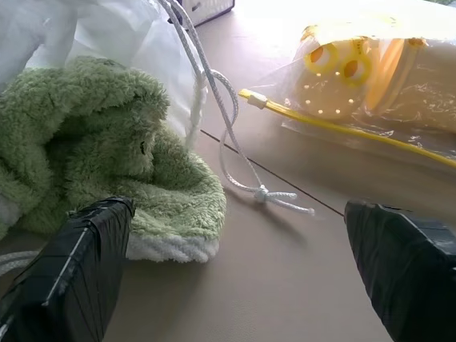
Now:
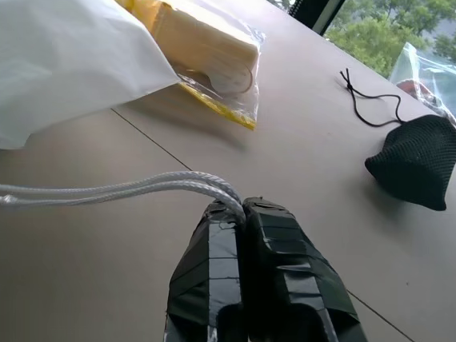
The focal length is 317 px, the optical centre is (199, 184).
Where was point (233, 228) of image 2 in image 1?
on the gripper
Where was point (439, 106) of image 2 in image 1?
out of view
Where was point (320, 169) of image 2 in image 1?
out of view
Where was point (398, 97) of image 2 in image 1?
out of view
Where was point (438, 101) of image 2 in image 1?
out of view
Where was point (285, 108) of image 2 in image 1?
out of view
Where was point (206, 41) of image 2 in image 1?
out of view
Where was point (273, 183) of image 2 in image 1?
out of view
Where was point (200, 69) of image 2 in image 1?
out of view
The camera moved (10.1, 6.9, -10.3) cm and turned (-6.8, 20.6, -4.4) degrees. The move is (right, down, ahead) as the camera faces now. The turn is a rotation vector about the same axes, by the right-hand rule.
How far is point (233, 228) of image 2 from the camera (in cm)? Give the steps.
Same point in image 1: it moves with the camera, so can't triangulate
Estimated depth ~ 7.3 cm
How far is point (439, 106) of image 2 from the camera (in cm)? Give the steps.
Same point in image 1: out of view, so can't triangulate
Estimated depth ~ 75.4 cm
